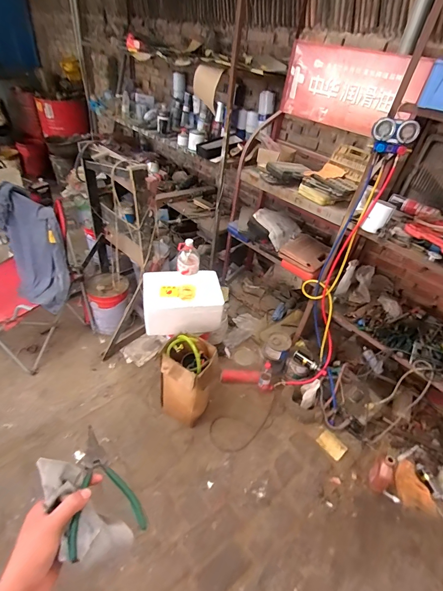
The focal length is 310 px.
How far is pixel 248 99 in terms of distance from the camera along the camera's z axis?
6.674 ft

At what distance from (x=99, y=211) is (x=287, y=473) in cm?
185.0

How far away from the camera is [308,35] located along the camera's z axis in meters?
1.645

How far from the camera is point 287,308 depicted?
87.22 inches

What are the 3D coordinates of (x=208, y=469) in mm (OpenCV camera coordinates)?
(-63, 835, 1505)

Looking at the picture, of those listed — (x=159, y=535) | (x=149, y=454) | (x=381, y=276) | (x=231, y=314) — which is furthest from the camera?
(x=231, y=314)

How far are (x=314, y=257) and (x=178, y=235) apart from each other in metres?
1.429

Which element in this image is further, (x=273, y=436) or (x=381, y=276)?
(x=381, y=276)

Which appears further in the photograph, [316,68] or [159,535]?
[316,68]

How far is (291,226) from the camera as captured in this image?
6.495 ft

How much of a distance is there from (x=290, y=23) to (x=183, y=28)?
85.7 centimetres

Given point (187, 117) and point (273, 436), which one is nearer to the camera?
point (273, 436)

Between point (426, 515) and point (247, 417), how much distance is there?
2.914 ft

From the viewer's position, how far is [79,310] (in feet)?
7.322

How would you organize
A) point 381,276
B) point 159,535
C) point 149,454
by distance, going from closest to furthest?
1. point 159,535
2. point 149,454
3. point 381,276

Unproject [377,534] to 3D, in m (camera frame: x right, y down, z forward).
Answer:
(0.681, 1.040, 1.363)

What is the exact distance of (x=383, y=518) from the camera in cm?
140.1

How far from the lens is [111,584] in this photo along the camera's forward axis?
1166 mm

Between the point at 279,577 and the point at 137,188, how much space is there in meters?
1.743

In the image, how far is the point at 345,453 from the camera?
5.295 ft

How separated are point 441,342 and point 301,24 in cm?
179.6

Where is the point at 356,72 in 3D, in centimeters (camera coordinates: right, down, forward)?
(63.1, -104.2, 146.3)

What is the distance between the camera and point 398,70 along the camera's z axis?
1348 mm
